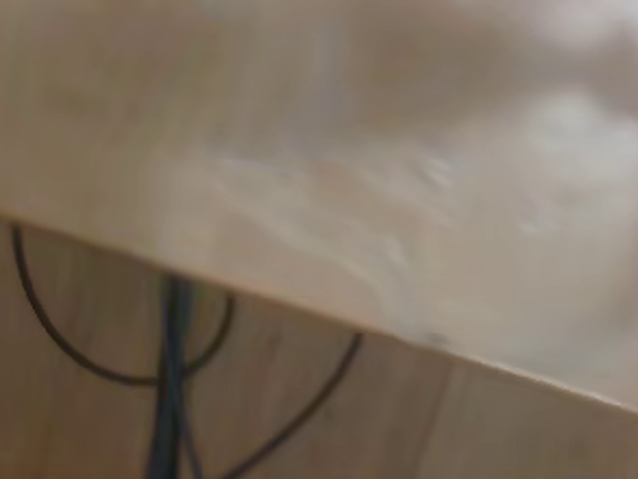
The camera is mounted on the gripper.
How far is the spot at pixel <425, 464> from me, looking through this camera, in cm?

92.3 centimeters

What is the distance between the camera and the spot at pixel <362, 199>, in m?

0.297 meters

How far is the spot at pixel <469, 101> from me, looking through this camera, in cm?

29.2 centimeters

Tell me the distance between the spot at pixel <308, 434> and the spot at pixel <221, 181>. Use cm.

64.7 centimeters

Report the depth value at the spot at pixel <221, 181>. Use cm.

29.8 centimeters

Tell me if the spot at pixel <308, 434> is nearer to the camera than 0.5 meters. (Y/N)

N

